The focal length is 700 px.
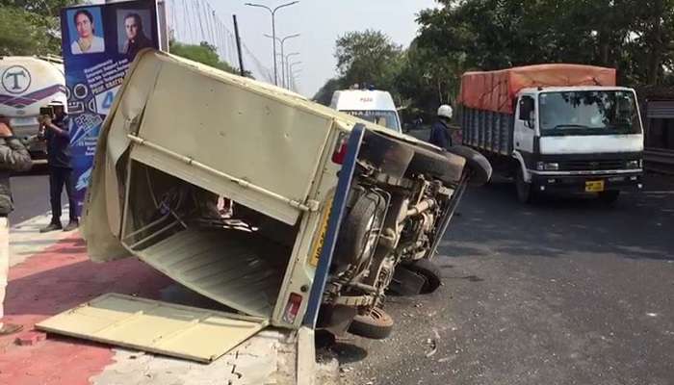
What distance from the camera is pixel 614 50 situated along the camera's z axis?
22.2 m

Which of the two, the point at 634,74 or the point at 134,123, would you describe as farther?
the point at 634,74

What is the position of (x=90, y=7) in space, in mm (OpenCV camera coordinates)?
(-2741, -2065, 7797)

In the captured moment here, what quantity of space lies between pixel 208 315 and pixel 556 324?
2.82 m

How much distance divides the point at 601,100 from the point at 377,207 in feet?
28.5

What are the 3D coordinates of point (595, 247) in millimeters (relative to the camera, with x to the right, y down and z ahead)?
(3206, 687, 8680)

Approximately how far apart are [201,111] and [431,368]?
8.08 feet

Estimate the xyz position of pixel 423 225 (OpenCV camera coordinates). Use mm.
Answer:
(703, 271, 5711)

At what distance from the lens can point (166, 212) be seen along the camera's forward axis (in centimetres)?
633

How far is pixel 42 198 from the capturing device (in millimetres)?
13273

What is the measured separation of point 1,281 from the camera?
15.7 feet

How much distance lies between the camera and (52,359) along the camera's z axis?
4426mm

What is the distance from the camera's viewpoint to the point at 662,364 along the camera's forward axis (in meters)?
4.86

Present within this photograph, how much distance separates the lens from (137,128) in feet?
17.4

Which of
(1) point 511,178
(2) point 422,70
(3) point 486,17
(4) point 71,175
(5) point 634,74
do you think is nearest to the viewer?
(4) point 71,175

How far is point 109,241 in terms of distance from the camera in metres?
5.77

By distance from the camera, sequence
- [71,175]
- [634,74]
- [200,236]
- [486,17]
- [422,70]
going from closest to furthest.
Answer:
1. [200,236]
2. [71,175]
3. [634,74]
4. [486,17]
5. [422,70]

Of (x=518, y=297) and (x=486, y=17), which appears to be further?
(x=486, y=17)

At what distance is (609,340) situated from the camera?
535 centimetres

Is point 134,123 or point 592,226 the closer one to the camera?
point 134,123

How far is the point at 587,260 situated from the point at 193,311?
15.9 ft

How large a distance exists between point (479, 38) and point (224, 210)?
2339cm

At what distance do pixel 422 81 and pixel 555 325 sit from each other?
171ft
